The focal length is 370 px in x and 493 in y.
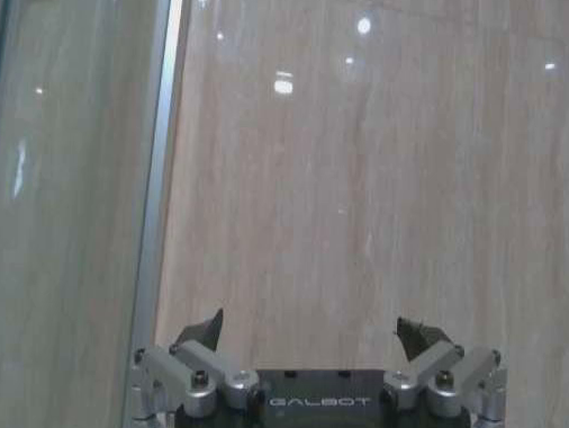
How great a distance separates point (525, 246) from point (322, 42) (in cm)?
49.0

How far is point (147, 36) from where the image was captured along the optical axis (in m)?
0.629

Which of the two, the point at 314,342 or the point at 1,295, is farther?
the point at 314,342

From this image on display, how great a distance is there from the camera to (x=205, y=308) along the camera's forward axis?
2.171ft

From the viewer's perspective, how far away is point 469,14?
73.5cm

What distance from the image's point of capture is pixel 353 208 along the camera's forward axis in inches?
27.15

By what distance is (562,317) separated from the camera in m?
0.650

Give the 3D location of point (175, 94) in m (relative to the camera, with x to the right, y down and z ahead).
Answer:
(-0.198, -0.163, 0.667)

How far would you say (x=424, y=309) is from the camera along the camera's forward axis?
0.667 m

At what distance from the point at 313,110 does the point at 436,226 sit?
0.290 metres

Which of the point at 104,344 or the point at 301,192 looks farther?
the point at 301,192

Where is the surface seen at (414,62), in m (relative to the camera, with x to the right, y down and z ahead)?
(0.260, -0.228, 0.722)

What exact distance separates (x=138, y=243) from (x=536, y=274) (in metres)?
0.719

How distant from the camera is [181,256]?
673 millimetres

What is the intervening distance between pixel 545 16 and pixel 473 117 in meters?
0.236

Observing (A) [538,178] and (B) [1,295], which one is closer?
(B) [1,295]

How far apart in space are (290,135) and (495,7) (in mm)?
476

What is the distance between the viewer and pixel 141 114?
1.998 feet

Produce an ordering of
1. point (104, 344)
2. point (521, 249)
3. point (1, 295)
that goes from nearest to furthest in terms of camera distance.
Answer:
point (1, 295)
point (104, 344)
point (521, 249)

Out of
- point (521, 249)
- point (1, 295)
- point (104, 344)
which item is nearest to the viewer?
point (1, 295)

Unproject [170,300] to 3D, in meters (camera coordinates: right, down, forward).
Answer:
(-0.206, 0.116, 0.661)

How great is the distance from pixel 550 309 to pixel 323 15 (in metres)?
0.602

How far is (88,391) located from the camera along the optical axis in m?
0.507
